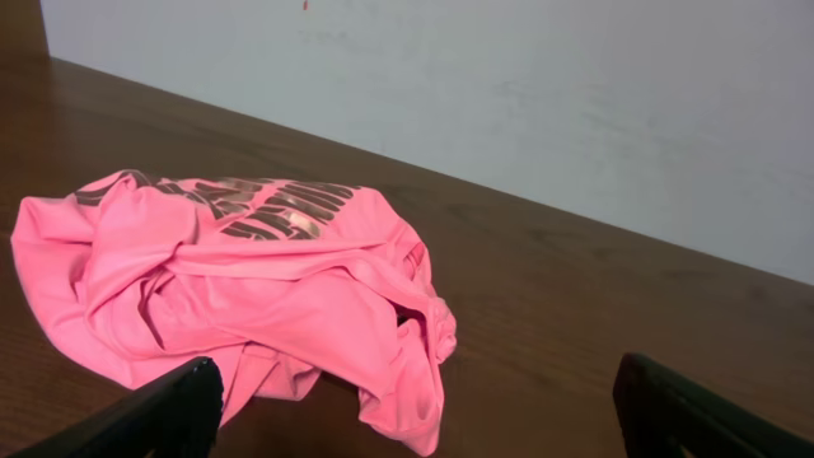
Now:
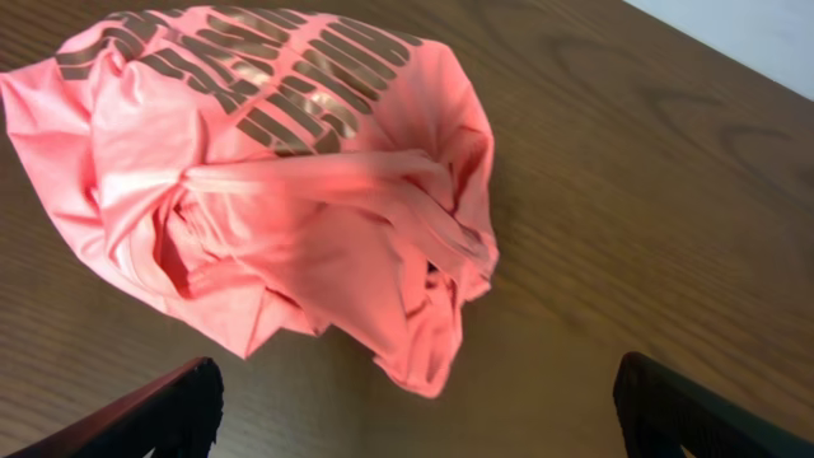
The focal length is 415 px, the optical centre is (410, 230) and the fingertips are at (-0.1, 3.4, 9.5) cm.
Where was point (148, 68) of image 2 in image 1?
[155, 189]
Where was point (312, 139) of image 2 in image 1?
[284, 236]
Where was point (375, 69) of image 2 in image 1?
[329, 200]
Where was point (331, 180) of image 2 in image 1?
[305, 252]
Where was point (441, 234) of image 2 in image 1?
[404, 288]
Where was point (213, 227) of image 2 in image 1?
[193, 300]
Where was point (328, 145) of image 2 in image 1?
[299, 238]
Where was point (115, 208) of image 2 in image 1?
[104, 279]
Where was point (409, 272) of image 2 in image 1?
[383, 320]
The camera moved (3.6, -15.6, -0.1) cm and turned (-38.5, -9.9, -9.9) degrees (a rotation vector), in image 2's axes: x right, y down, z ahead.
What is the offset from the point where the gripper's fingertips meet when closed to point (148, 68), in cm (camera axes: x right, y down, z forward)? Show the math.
In image 1: (155, 189)
Lens distortion: small
Corrected for the turn = (155, 189) rotated by (38.5, 9.9, 9.9) degrees = (209, -206)
Disparity in y = -206 - 68 = -274 px
Pixels from centre = -206 - 230 = -436 px
Depth = (focal length * move down - pixels from centre * move ahead) / disparity = (415 * (-15.6) - (-436) * (-0.1)) / (-274) = (-6474 - 43.6) / (-274) = -6517.6 / (-274) = 23.8 cm
Right of the camera ≈ -15.3 cm
Down from the camera ≈ -9.4 cm
From the fingertips = (right, down, depth) - fingertips = (-15.3, -9.4, 23.8) - (-0.1, 3.4, 9.5) = (-15.2, -12.8, 14.3) cm
Between the fingers? no
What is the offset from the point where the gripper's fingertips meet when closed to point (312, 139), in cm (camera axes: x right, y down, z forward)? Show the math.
In image 1: (284, 236)
Lens distortion: small
Corrected for the turn = (284, 236) rotated by (38.5, 9.9, 9.9) degrees = (368, -106)
Disparity in y = -106 - 139 = -245 px
Pixels from centre = -106 - 230 = -336 px
Depth = (focal length * move down - pixels from centre * move ahead) / disparity = (415 * (-15.6) - (-336) * (-0.1)) / (-245) = (-6474 - 33.6) / (-245) = -6507.6 / (-245) = 26.6 cm
Right of the camera = (x - centre x) * depth / focal length = (312 - 410) * 26.6 / 415 = -6.3 cm
Down from the camera = (y - centre y) * depth / focal length = (139 - 230) * 26.6 / 415 = -5.8 cm
From the fingertips = (right, down, depth) - fingertips = (-6.3, -5.8, 26.6) - (-0.1, 3.4, 9.5) = (-6.2, -9.2, 17.1) cm
Between the fingers? no
